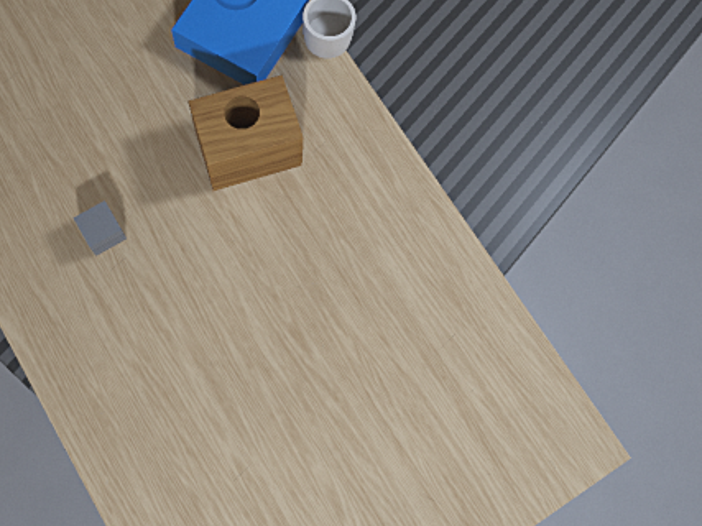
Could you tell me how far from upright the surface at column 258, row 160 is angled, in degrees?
0 deg
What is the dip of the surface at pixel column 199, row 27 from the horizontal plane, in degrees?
0 deg
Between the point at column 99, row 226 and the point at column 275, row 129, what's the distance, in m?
0.171 meters
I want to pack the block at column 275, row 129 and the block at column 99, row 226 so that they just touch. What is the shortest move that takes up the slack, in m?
0.087 meters
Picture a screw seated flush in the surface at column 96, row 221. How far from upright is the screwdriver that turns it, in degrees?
0 deg
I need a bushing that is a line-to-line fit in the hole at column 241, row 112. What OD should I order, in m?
0.030 meters
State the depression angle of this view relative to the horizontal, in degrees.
76 deg
